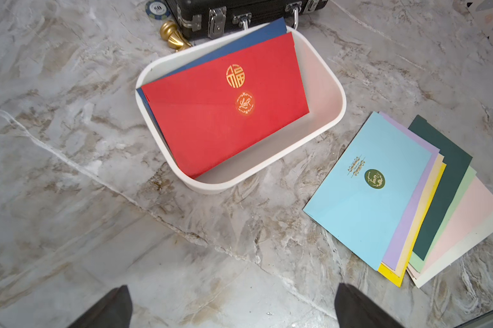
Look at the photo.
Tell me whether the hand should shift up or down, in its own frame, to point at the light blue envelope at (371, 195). down
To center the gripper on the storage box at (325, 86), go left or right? right
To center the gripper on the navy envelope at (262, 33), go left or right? right
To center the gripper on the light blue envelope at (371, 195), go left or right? right
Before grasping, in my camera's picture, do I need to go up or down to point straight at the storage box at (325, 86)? up
